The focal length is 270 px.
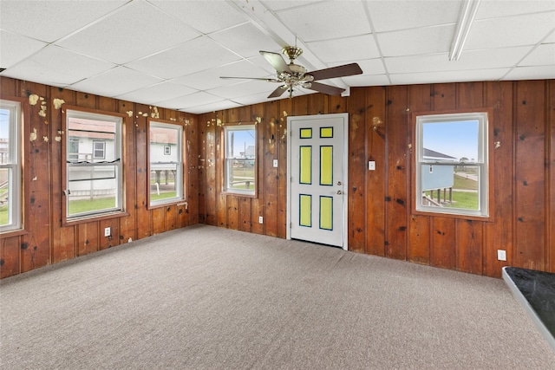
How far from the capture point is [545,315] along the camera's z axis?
3.53 feet

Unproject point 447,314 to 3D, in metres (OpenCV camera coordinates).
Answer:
(1.55, 1.18, 2.46)

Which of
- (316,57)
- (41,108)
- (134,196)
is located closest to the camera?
(316,57)

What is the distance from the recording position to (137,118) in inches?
181

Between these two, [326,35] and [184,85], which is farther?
[184,85]

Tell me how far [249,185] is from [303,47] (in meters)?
3.20

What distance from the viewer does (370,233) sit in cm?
404

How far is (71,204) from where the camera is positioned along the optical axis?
392 cm

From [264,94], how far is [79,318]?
142 inches

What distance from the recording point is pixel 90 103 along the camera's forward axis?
3.96 metres

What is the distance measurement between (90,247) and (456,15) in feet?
16.6

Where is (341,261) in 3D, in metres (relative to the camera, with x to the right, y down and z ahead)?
(0.89, 1.07, 3.78)

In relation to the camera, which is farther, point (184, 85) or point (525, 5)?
point (184, 85)

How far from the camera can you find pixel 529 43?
2271mm

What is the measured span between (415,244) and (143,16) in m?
3.97

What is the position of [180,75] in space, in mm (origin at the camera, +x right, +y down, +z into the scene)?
(-1177, -1330, 3287)

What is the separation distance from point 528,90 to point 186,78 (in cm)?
407

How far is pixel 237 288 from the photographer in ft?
9.61

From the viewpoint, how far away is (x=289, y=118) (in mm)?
4664

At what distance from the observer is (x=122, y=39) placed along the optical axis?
229 centimetres

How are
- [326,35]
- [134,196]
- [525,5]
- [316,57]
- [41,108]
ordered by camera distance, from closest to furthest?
[525,5]
[326,35]
[316,57]
[41,108]
[134,196]

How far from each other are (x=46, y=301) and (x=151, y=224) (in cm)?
231
